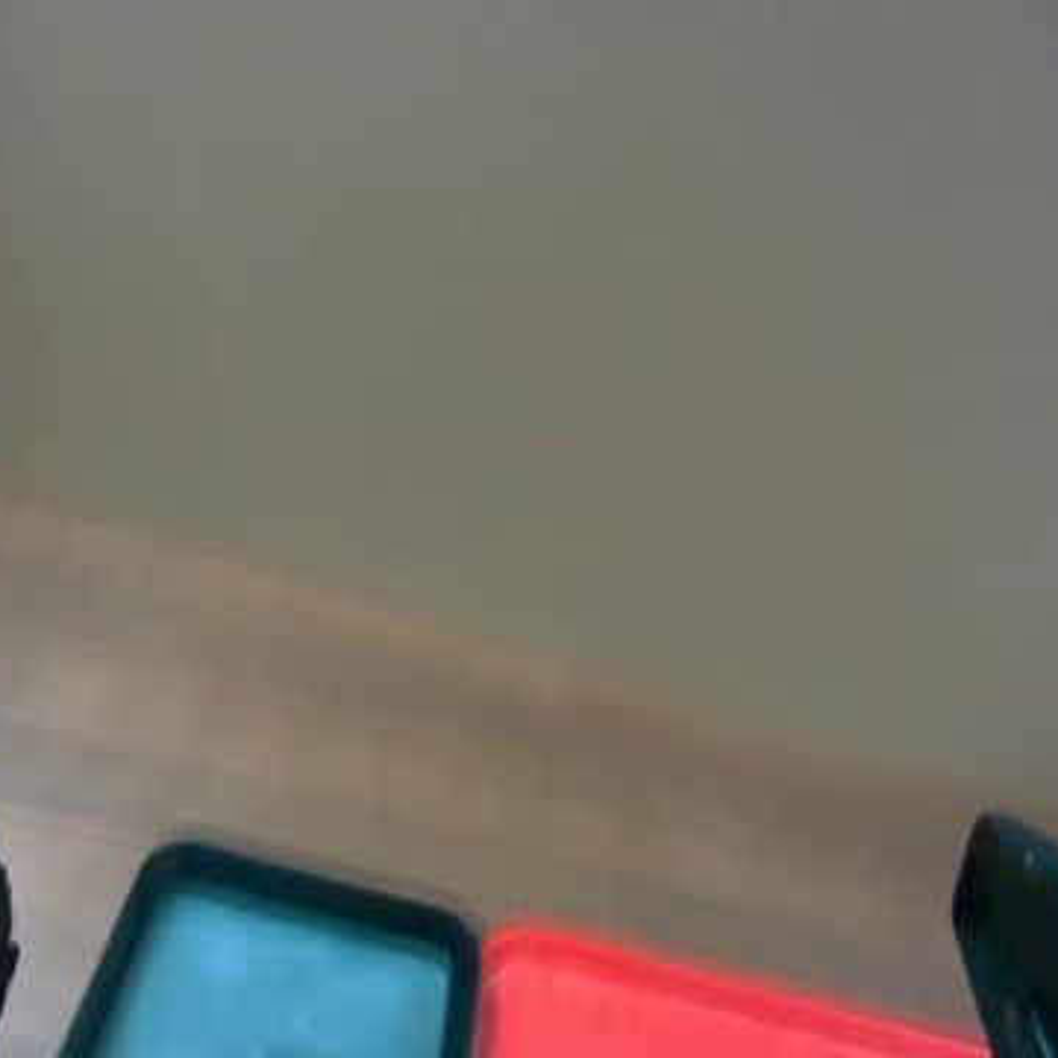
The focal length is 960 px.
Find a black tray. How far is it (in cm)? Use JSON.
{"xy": [236, 891], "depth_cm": 52.3}
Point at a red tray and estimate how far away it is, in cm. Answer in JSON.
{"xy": [583, 1000], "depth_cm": 54.4}
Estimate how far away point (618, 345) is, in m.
0.630
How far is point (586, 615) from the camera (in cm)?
75.4
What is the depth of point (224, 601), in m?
0.727
